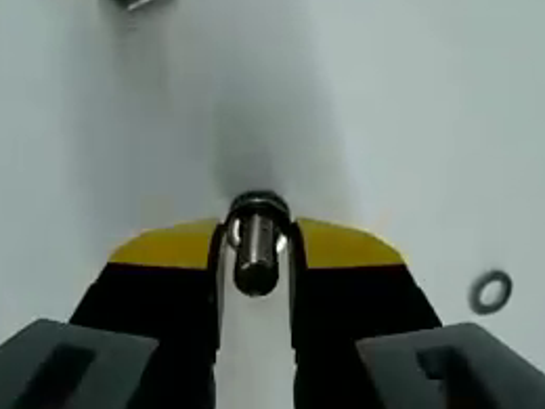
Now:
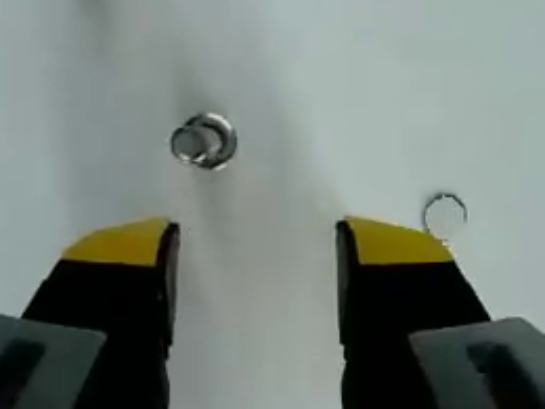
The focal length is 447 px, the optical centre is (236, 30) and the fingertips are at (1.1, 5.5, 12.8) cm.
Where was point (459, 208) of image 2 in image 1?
[505, 286]
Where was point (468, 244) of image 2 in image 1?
[509, 317]
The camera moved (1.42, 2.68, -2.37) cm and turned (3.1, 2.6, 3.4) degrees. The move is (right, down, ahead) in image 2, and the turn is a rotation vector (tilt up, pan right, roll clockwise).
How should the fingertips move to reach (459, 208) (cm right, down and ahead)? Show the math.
Match in image 1: (505, 286)
Lens distortion: too large to triangulate
Estimated depth ≈ 15.4 cm
Right of the camera ≈ 9.0 cm
Down from the camera ≈ 7.2 cm
Offset = (right, down, depth) − fingertips = (9.0, 7.2, 15.4) − (1.1, 5.5, 12.8) = (7.9, 1.7, 2.6) cm
Between the fingers? no
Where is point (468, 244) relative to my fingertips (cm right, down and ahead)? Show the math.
Match in image 1: (509, 317)
Lens distortion: too large to triangulate
Estimated depth ≈ 15.0 cm
Right of the camera ≈ 9.5 cm
Down from the camera ≈ 8.8 cm
Offset = (right, down, depth) − fingertips = (9.5, 8.8, 15.0) − (1.1, 5.5, 12.8) = (8.4, 3.3, 2.2) cm
Between the fingers? no
